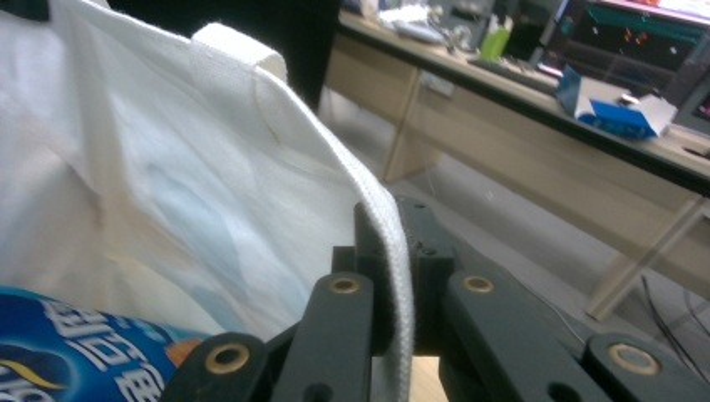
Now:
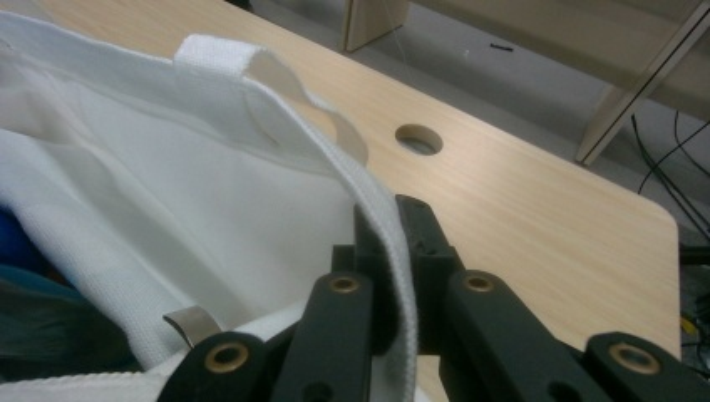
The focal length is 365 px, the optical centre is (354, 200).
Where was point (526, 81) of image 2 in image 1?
[543, 228]
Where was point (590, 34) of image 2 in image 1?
[596, 205]
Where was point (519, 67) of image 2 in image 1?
[537, 214]
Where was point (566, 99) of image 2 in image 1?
[580, 250]
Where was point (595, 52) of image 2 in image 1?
[601, 221]
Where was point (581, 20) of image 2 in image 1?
[588, 194]
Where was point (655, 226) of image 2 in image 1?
out of view
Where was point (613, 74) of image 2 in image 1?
[618, 242]
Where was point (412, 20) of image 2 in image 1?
[444, 163]
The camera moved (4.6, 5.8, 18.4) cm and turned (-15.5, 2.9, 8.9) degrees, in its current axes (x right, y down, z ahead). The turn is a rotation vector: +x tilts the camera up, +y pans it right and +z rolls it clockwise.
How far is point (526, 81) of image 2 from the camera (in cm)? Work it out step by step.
Match in image 1: (543, 228)
Lens distortion: small
Corrected for the turn = (543, 228) rotated by (15.5, -2.9, -8.9) degrees = (519, 101)
Disparity in y = 101 - 81 = 20 px
Pixels from centre = 101 - 200 = -99 px
Depth = (focal length * move down - pixels from centre * move ahead) / disparity = (365 * 5.8 - (-99) * 18.4) / 20 = (2117 - (-1821.6)) / 20 = 3938.6 / 20 = 196.9 cm
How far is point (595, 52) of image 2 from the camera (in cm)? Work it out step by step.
Match in image 1: (601, 221)
Lens distortion: small
Corrected for the turn = (601, 221) rotated by (15.5, -2.9, -8.9) degrees = (576, 85)
Disparity in y = 85 - 52 = 33 px
Pixels from centre = 85 - 200 = -115 px
Depth = (focal length * move down - pixels from centre * move ahead) / disparity = (365 * 5.8 - (-115) * 18.4) / 33 = (2117 - (-2116)) / 33 = 4233 / 33 = 128.3 cm
